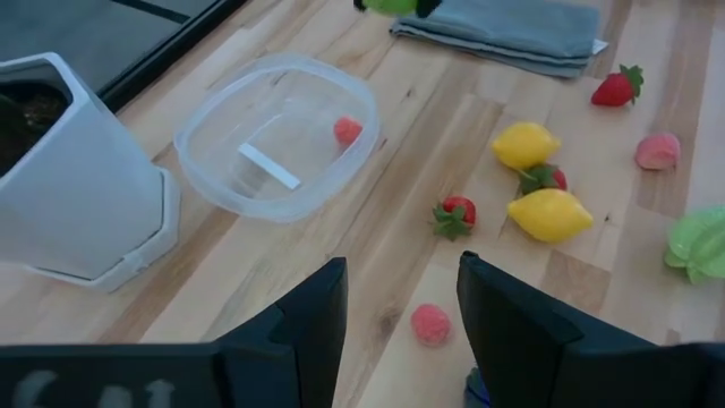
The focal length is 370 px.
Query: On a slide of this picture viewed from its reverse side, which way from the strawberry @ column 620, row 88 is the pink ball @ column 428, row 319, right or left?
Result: right
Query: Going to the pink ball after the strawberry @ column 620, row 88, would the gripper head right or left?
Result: left
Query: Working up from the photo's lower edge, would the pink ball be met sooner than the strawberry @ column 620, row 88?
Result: yes
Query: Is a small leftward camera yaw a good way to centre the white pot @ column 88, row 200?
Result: yes
